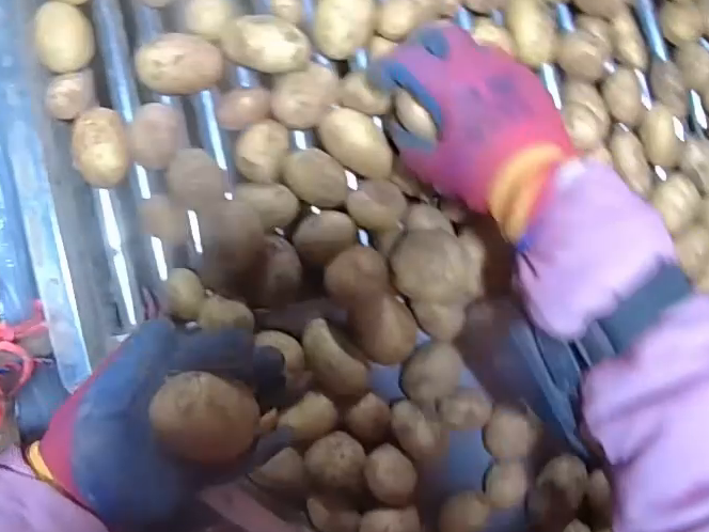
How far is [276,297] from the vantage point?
461 mm

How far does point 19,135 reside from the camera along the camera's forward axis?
0.411m

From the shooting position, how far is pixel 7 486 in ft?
0.989

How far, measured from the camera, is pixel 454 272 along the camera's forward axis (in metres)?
0.442

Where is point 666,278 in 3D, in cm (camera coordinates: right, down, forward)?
(16.5, 0.3, 31.6)

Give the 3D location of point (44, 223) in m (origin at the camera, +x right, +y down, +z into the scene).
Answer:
(-0.211, -0.032, 0.417)

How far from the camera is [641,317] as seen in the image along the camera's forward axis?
314mm

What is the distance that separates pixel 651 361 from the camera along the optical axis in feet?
0.999

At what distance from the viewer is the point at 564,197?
13.15 inches

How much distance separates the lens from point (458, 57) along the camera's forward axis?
14.73 inches

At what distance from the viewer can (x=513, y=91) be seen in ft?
1.199
